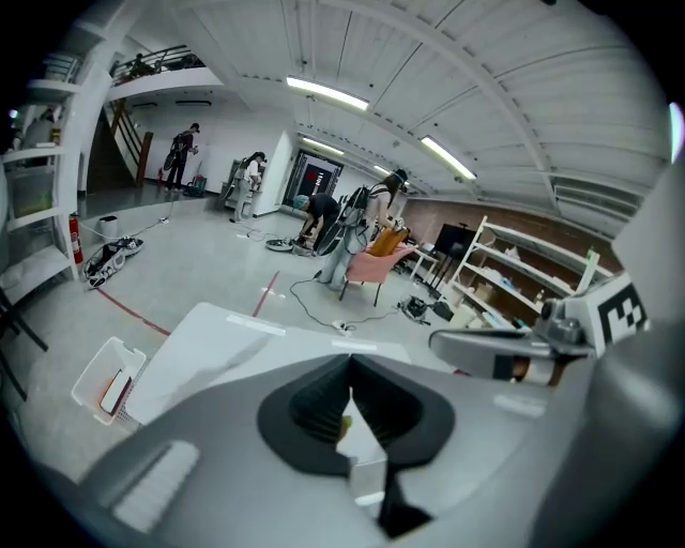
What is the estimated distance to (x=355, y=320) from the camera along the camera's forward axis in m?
1.585

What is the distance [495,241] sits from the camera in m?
2.576

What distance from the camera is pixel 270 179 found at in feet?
12.004

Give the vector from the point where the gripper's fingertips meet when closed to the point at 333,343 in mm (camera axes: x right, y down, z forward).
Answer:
(-70, 250, 541)

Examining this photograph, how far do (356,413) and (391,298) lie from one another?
2150 millimetres

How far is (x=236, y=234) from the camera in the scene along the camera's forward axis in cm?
227.6

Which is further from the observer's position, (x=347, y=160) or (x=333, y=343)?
(x=347, y=160)

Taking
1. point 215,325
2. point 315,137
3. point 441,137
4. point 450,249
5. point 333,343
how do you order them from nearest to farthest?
point 215,325
point 333,343
point 441,137
point 450,249
point 315,137

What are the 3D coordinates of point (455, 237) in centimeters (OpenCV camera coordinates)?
(244.8, -79.3, 325.1)

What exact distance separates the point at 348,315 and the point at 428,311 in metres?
1.640

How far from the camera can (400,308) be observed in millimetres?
2227

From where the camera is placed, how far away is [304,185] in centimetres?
523.3

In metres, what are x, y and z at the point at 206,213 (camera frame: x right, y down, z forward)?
(-2.966, -1.219, 2.622)

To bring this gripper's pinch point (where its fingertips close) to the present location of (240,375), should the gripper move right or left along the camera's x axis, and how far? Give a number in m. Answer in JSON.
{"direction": "left", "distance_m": 0.322}

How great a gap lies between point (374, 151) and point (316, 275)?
4135 millimetres

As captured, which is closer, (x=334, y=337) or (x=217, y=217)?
(x=334, y=337)

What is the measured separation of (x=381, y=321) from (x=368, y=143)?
14.351 ft

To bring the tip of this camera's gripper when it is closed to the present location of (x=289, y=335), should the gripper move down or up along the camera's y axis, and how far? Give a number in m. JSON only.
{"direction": "down", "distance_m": 0.199}

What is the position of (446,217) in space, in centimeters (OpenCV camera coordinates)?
(284.7, -155.9, 411.2)

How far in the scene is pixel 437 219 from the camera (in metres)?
4.455

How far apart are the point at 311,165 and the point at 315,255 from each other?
159.59 inches

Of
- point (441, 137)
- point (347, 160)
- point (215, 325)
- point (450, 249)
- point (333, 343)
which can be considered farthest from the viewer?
point (347, 160)

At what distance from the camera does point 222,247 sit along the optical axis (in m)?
1.764

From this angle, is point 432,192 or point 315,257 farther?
point 432,192

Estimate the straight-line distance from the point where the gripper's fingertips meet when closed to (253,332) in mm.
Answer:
579

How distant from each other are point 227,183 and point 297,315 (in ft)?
12.425

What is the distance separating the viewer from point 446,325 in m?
2.283
